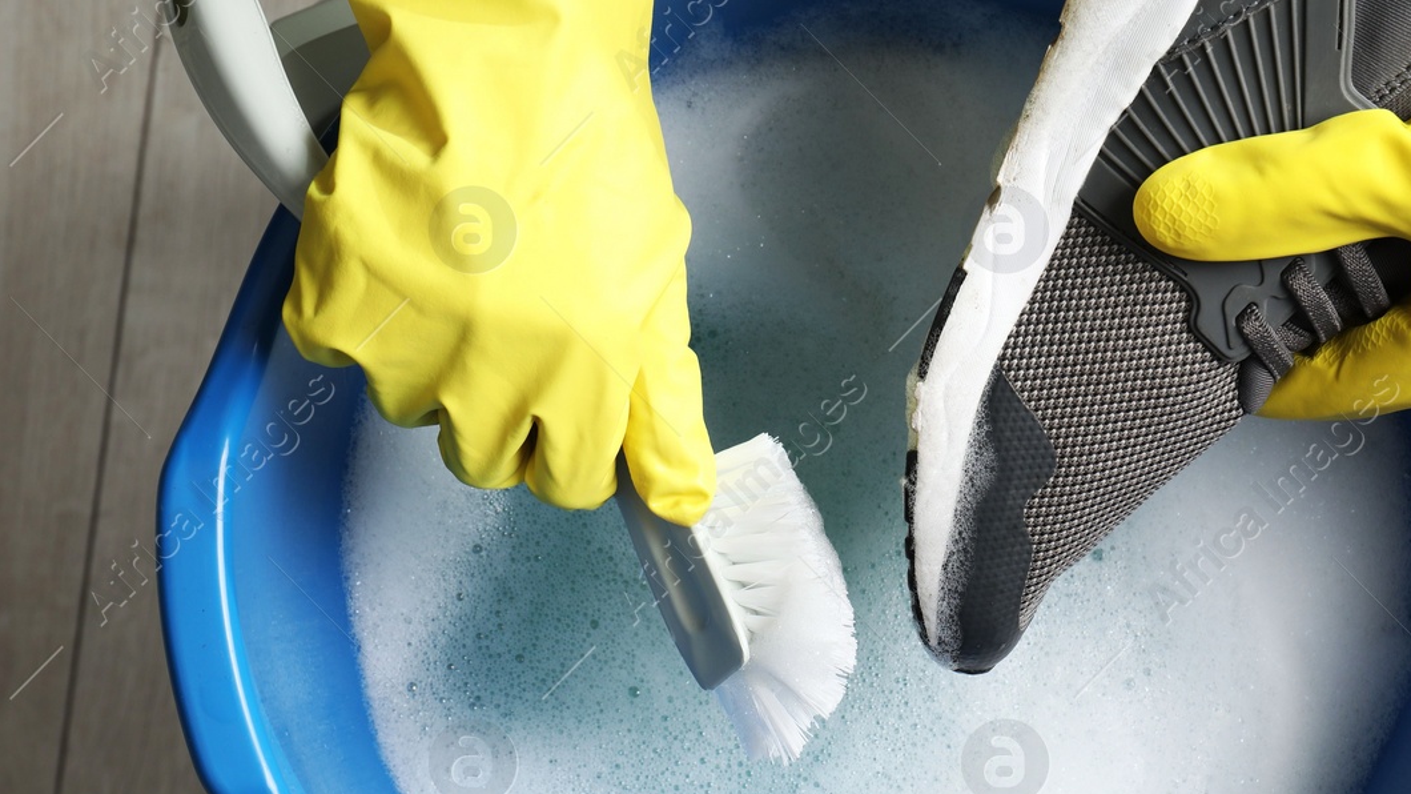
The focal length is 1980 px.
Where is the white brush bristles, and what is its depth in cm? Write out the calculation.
Position in the image: (779, 600)
Edges: (754, 437), (796, 757)
Size in the image = sqrt((796 - 754)**2 + (757 - 437)**2) = 323 px
True size ~ 8.4 cm
Depth = focal length * true size / size in the image = 1980 * 8.4 / 323 = 51.5 cm
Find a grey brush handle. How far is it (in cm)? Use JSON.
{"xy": [236, 63], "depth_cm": 44.7}
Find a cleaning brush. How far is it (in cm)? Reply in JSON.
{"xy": [694, 574], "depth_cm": 49.3}
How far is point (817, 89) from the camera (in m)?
0.593
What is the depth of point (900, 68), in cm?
59.1
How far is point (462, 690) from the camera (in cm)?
56.7
